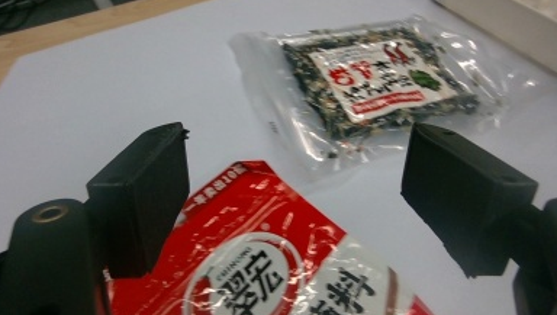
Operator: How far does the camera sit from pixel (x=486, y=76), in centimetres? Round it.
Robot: Approx. 33 centimetres.
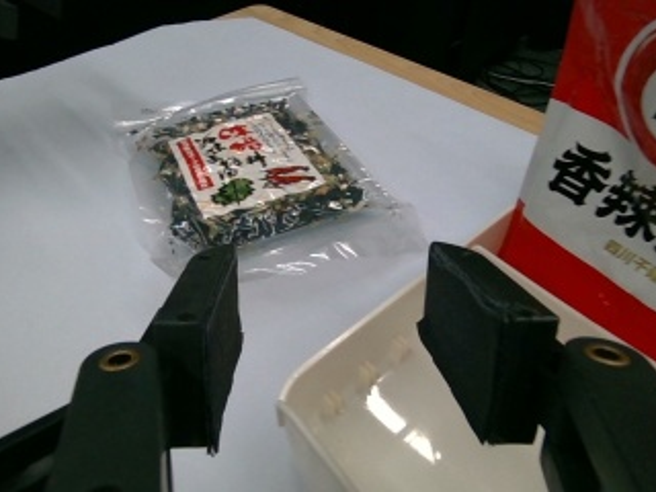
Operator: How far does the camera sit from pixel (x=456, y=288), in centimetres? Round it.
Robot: Approx. 9 centimetres.
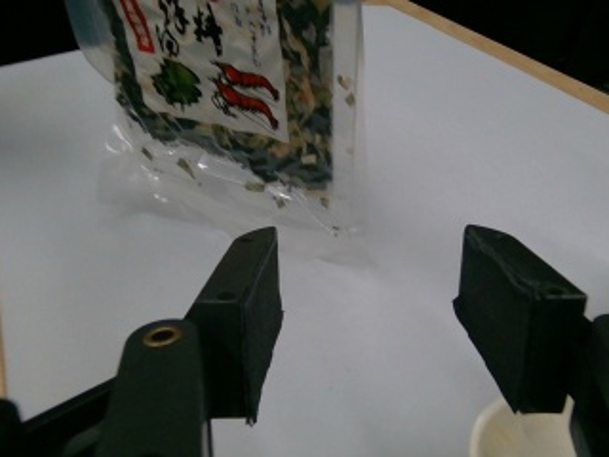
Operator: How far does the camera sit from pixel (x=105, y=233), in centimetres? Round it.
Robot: Approx. 30 centimetres.
